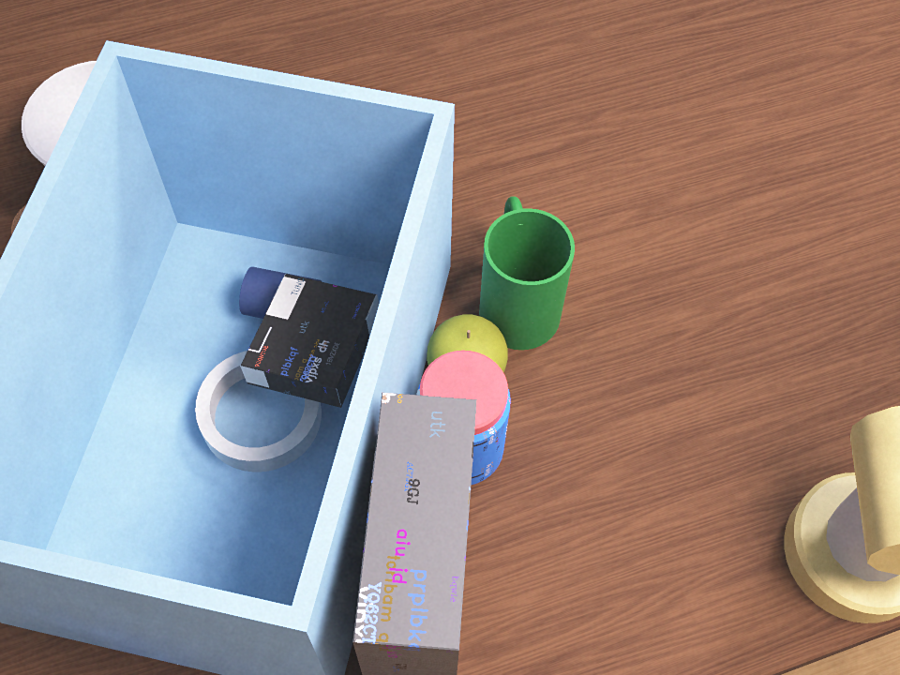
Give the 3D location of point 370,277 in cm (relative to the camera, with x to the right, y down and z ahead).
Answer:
(-6.9, -5.2, 96.8)

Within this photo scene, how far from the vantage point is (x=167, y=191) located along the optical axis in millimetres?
950

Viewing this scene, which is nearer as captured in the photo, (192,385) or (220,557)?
(220,557)

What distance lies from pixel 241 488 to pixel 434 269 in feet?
0.759

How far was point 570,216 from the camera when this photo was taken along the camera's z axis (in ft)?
3.297

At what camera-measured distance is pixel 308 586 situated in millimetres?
622

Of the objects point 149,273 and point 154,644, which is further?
point 149,273

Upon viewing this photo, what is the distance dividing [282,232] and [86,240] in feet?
0.646

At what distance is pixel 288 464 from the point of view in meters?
0.886

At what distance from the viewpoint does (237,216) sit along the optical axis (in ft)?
3.148

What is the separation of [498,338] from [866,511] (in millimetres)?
306

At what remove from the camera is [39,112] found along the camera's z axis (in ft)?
3.306

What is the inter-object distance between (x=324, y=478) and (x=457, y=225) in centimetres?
26.6

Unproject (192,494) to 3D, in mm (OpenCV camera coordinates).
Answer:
(-203, 124, 874)

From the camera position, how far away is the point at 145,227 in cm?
92.1

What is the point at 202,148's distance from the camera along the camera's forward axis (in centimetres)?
88.1

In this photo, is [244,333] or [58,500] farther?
[244,333]

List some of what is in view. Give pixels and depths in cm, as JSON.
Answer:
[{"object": "mug", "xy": [525, 259], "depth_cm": 93.8}, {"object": "box", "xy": [416, 537], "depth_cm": 63.7}]
